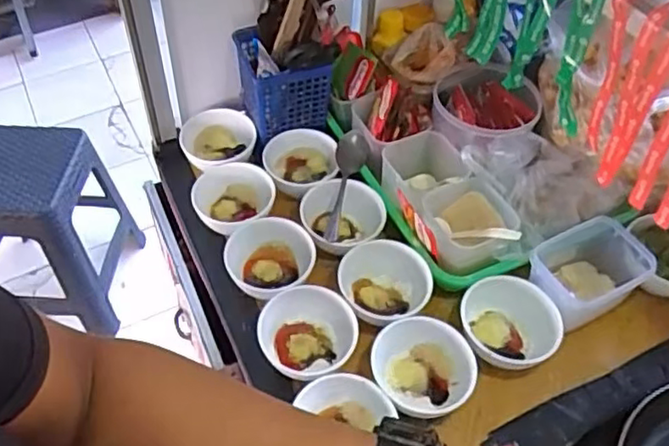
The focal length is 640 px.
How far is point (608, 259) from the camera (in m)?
0.619
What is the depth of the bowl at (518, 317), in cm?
63.0
